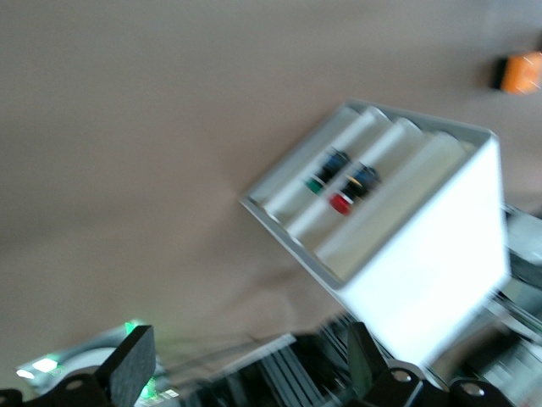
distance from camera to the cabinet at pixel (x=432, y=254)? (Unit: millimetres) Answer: 435 millimetres
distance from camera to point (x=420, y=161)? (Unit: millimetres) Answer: 444 millimetres
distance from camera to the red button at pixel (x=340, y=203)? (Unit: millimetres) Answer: 484 millimetres
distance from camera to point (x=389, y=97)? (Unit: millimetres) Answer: 670 millimetres
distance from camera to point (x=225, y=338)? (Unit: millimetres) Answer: 751 millimetres
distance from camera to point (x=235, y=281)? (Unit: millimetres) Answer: 691 millimetres
